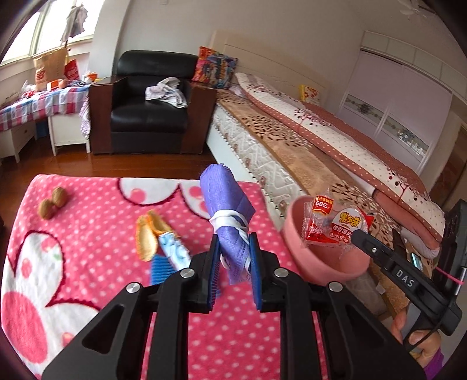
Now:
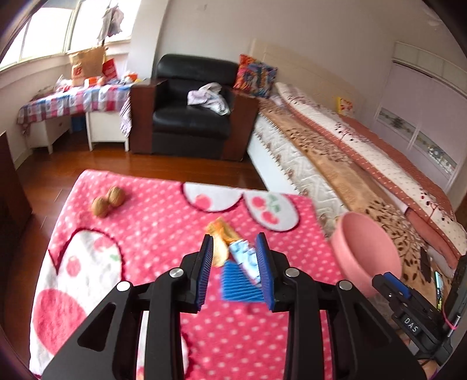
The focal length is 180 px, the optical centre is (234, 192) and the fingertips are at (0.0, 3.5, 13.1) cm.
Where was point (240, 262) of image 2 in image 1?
[169, 255]
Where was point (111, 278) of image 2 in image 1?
[54, 276]
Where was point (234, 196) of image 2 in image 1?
[171, 187]
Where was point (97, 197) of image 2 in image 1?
[43, 200]
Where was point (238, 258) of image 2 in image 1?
[166, 251]
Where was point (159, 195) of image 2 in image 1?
[97, 192]
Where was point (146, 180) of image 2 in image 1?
[87, 178]
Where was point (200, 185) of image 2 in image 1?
[137, 179]
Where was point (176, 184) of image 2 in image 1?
[114, 179]
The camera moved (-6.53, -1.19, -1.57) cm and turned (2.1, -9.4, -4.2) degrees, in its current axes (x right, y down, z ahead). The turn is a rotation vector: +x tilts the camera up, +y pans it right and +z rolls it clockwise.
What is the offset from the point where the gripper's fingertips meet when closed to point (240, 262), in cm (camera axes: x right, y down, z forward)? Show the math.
Same point in image 1: (169, 255)
Lens distortion: too large to triangulate
Depth ≈ 24.1 cm
Right of the camera ≈ 1.0 cm
Down from the camera ≈ 9.8 cm
From the fingertips = (right, down, depth) − fingertips = (1.0, 9.8, 24.1) − (0.0, 3.5, 13.1) = (1.0, 6.3, 11.0) cm
If I closed now, would that point be between the fingertips? no
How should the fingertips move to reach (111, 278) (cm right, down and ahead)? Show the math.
Same point in image 1: (54, 276)
Lens distortion: too large to triangulate
Depth ≈ 18.0 cm
Right of the camera ≈ -16.5 cm
Down from the camera ≈ 11.5 cm
From the fingertips = (right, down, depth) − fingertips = (-16.5, 11.5, 18.0) − (0.0, 3.5, 13.1) = (-16.5, 8.0, 4.9) cm
If I closed now, would that point be between the fingertips? no
